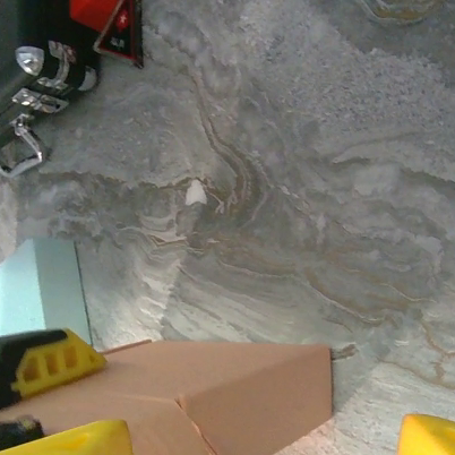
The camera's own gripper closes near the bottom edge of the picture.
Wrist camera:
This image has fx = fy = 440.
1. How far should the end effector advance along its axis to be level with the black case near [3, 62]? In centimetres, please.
32.8 cm.
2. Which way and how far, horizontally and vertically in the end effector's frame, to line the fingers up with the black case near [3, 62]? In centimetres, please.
Left by 21.0 cm and up by 7.4 cm.
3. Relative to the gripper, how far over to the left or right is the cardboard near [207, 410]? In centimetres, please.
Left by 2.1 cm.
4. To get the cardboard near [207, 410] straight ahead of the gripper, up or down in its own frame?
Down.
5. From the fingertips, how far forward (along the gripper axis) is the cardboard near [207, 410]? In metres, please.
0.057 m.
